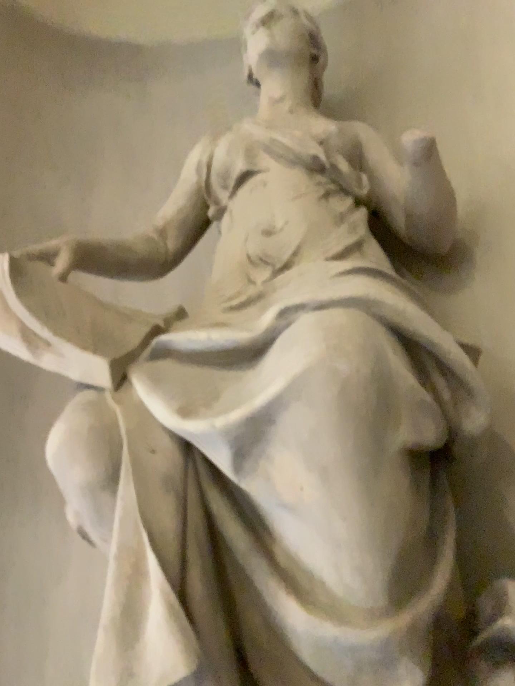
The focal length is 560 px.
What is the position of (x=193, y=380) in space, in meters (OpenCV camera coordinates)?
(-0.15, 0.09, 1.32)

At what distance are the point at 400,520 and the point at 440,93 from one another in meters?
2.19

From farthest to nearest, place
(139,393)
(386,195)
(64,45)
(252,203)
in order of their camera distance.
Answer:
(64,45), (386,195), (252,203), (139,393)

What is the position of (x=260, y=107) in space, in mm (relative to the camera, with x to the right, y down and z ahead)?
(7, -996, 2398)

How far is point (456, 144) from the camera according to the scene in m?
2.47

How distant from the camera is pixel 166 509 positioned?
3.94ft

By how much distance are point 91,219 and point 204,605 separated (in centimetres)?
226

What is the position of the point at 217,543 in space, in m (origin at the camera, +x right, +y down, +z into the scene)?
(-0.09, 0.45, 1.26)

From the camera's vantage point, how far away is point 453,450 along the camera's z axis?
4.76ft

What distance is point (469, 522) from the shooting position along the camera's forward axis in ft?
6.56

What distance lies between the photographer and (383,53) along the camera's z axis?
2.91 meters

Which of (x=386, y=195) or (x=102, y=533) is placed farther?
(x=386, y=195)

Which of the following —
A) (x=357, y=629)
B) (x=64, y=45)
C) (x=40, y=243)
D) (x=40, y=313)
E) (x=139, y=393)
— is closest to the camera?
(x=357, y=629)

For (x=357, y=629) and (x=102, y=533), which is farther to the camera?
(x=102, y=533)

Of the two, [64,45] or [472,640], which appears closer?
[472,640]

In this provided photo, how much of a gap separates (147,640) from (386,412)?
638mm

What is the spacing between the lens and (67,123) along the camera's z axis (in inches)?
122

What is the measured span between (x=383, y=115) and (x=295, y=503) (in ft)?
7.55

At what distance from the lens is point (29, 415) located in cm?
249

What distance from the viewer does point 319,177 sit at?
205 centimetres

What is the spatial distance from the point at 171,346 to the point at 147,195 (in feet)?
5.95

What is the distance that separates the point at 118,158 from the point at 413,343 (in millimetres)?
2381

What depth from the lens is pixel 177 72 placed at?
337 centimetres
